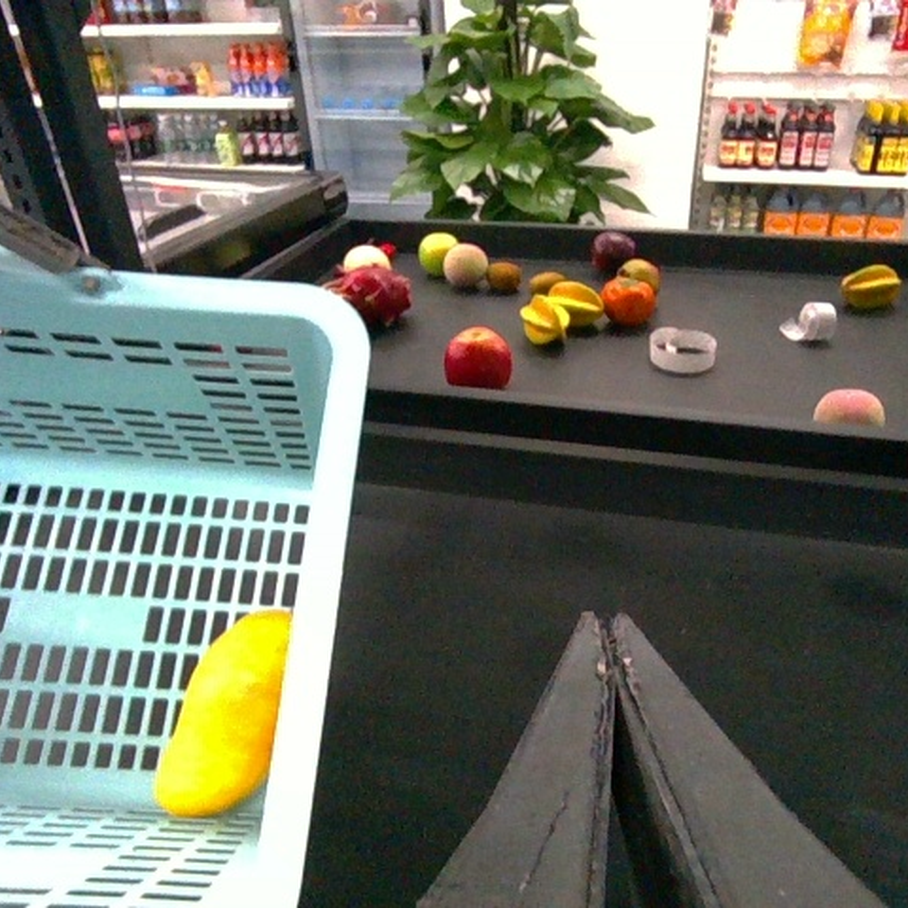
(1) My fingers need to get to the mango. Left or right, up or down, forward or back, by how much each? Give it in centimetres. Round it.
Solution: 18cm left; 27cm down; 22cm forward
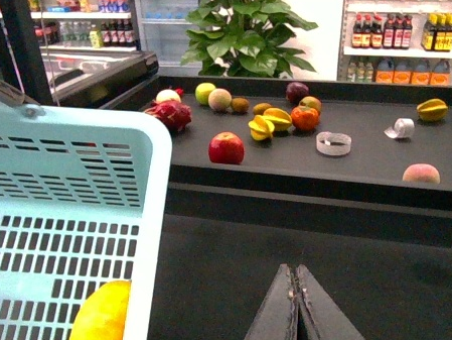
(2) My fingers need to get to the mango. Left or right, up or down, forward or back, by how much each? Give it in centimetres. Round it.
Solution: 18cm left; 29cm down; 21cm forward
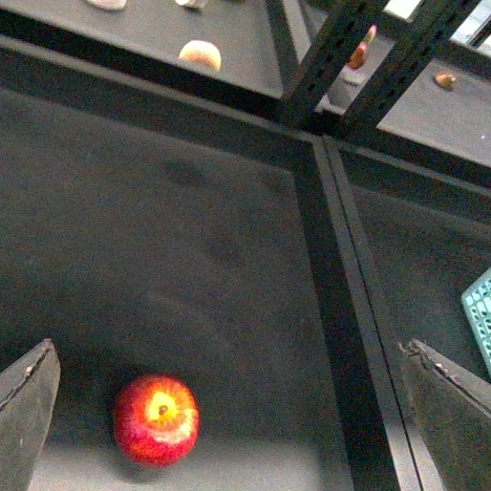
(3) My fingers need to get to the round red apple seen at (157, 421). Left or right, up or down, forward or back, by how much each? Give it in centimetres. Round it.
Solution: 3cm left; 23cm down; 16cm forward
